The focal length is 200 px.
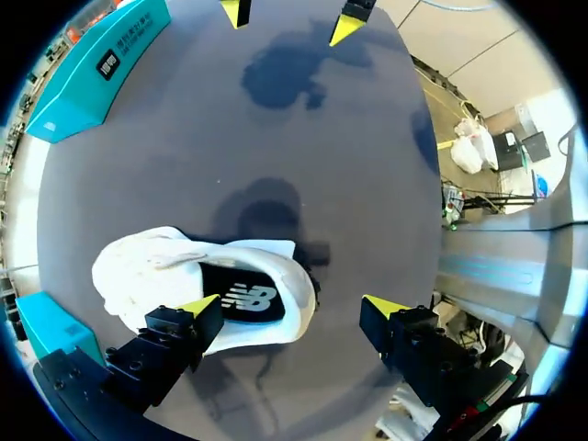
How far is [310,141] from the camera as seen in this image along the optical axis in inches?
9.53

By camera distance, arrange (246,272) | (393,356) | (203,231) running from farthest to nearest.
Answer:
(203,231), (246,272), (393,356)

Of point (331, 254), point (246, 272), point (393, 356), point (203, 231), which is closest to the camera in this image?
point (393, 356)

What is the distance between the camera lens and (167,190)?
0.706ft

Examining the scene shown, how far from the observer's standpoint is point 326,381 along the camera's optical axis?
0.785 feet

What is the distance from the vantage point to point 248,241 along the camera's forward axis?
22.5 cm

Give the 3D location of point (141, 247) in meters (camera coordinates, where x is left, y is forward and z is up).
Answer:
(0.160, 0.158, -0.024)

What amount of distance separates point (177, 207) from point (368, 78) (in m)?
0.379

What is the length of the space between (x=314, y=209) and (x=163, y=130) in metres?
0.248

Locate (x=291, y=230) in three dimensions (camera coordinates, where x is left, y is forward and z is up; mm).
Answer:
(1, 237, -6)

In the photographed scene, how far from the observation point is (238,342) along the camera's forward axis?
0.141 m

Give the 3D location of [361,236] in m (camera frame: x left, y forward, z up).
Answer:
(-0.092, 0.249, -0.015)

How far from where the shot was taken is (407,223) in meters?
0.261

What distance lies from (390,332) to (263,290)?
14.5cm

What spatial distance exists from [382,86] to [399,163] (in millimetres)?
160

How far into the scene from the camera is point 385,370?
10.03 inches

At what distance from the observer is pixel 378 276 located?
25.2 centimetres

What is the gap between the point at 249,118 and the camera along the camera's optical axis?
23.2 cm

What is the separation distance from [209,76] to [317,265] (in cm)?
33.3

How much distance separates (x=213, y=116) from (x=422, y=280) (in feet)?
1.351

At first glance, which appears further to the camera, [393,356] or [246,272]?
[246,272]

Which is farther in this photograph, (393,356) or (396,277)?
(396,277)

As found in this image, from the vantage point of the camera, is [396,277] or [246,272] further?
[396,277]
